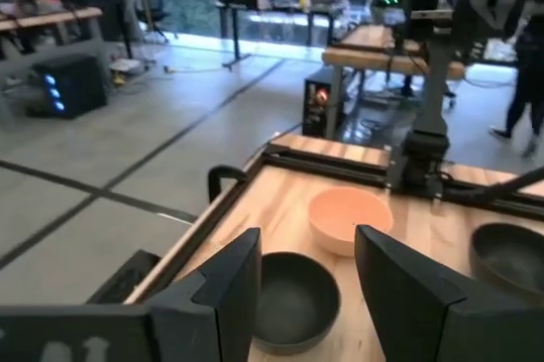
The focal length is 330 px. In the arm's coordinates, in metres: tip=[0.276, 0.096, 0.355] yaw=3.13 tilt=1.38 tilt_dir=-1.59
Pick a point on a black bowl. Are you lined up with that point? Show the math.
Black bowl: at (294, 295)
Spot straight below the gripper: below the image
Gap right in the image ≈ 0.022 m
Gap up in the image ≈ 0.251 m
Image right, in the arm's axes = (cos(yaw), sin(yaw)) = (cos(3.13), sin(3.13)) = (-1.000, 0.012)
Image up, in the arm's axes = (-sin(yaw), cos(yaw)) = (-0.012, -1.000)
Move = gap right · image right + gap up · image up = 0.022 · (-1.000, 0.012) + 0.251 · (-0.012, -1.000) = (-0.025, -0.251) m
Goal = tip + move = (0.276, 0.096) + (-0.025, -0.251) = (0.251, -0.155) m
Distance to move = √((-0.025)² + (-0.251)²) = 0.252 m
Lined up (within 0.02 m)? 0.252 ≥ 0.02, so no
